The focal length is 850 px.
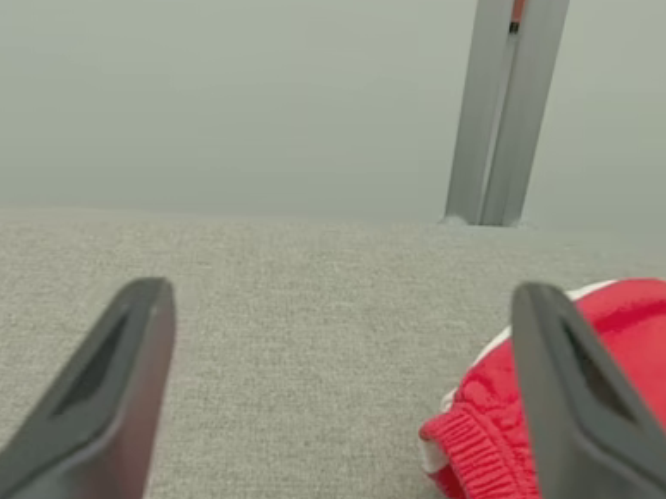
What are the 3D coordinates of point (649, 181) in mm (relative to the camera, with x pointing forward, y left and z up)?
(813, -303, 66)

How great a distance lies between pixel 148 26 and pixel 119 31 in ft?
0.085

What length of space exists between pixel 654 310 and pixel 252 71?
511mm

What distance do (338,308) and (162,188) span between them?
1.468ft

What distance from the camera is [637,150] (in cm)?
79.7

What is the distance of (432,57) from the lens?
29.48 inches

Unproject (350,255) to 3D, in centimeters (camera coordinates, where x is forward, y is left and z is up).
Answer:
(44.3, -0.9, -0.3)

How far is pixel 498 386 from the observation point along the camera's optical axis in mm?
264

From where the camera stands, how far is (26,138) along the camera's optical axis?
2.511 feet

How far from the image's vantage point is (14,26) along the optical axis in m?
0.718

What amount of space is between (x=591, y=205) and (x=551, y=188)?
0.148ft

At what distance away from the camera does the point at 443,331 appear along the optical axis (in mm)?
376

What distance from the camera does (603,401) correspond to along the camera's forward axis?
9.0 centimetres

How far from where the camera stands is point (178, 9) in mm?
719

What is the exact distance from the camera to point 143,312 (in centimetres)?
9.5

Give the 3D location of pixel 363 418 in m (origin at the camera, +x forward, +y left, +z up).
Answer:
(0.317, -0.012, -0.064)
